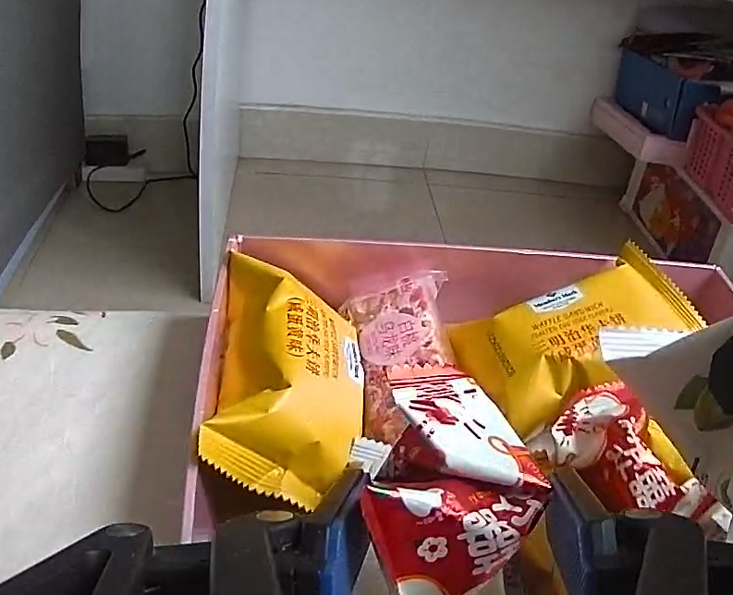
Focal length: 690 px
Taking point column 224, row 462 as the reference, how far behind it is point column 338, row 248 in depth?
10.4 cm
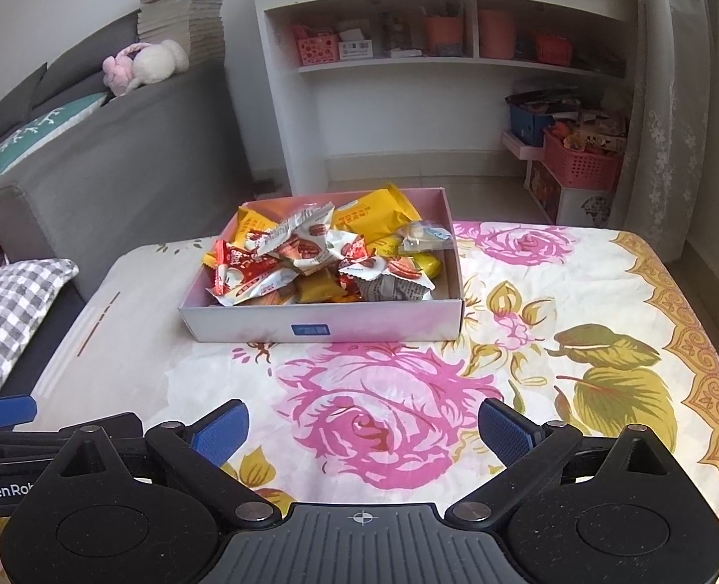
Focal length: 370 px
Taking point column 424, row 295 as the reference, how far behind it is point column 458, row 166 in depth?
93.0 cm
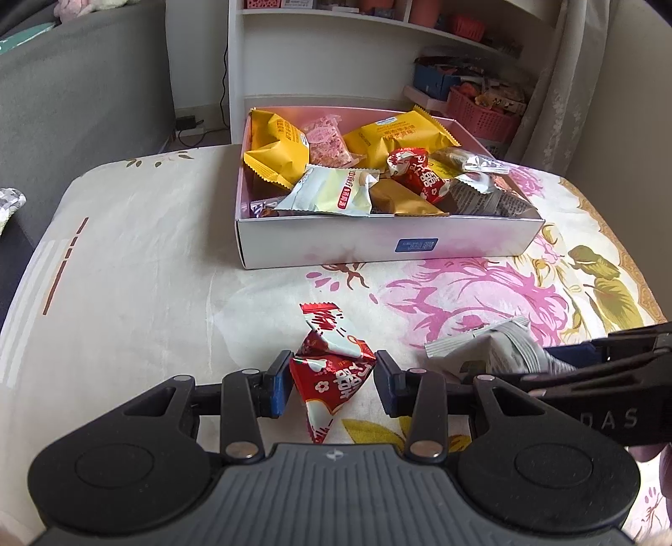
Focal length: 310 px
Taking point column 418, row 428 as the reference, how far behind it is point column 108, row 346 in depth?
9.7 cm
